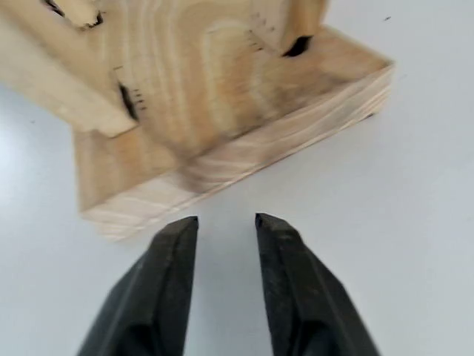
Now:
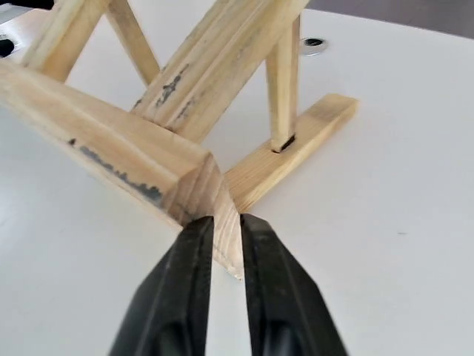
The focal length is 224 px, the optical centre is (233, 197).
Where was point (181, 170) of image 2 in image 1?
moved
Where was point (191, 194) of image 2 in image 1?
moved
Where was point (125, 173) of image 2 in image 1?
moved
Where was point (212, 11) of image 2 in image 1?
out of view
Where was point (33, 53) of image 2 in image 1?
out of view
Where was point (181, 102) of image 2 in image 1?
moved
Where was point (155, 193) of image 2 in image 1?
moved
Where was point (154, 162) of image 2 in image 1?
moved
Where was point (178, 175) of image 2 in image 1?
moved
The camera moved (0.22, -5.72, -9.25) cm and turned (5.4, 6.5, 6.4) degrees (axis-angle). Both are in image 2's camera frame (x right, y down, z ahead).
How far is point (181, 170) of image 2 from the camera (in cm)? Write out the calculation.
Match in image 1: it moved, so can't triangulate
Depth by eye ~ 7.8 cm
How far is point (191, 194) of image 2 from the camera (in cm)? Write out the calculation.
Match in image 1: it moved, so can't triangulate
Depth by eye ~ 8.4 cm
